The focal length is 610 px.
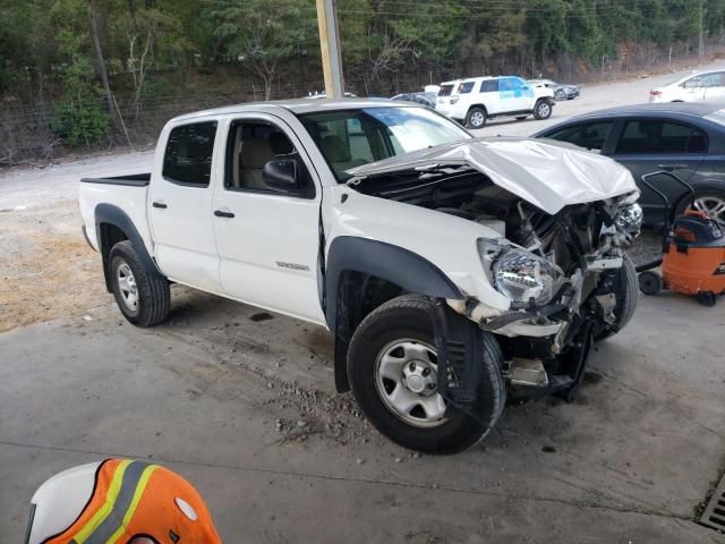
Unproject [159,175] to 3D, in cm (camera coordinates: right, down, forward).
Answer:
(-170, -81, 509)

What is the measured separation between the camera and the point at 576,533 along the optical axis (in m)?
2.78

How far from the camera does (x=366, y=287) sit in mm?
3713

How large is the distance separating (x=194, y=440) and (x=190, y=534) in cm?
263

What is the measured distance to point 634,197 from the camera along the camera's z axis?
12.8 ft

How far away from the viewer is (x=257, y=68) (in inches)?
1495

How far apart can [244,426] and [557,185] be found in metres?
2.37

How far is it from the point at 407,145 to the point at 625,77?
57120mm

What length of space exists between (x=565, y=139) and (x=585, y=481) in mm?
5449

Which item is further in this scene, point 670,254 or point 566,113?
point 566,113

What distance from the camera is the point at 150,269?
17.6ft

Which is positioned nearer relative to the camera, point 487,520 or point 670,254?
point 487,520

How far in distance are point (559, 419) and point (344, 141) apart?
227 cm

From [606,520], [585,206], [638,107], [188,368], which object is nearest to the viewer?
[606,520]

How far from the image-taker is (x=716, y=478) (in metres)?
3.07

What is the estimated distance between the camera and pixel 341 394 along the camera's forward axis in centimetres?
417

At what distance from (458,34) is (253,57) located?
59.1 ft

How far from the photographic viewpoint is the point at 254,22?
35.8 metres

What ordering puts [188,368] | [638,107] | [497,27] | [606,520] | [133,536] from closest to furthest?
1. [133,536]
2. [606,520]
3. [188,368]
4. [638,107]
5. [497,27]

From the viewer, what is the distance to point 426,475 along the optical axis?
325 cm

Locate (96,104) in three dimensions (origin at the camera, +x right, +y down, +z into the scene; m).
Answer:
(-12.85, -8.08, 29.45)

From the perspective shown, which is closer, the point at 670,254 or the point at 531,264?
the point at 531,264

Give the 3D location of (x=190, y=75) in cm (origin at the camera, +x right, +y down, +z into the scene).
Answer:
(-1029, -1178, 3650)
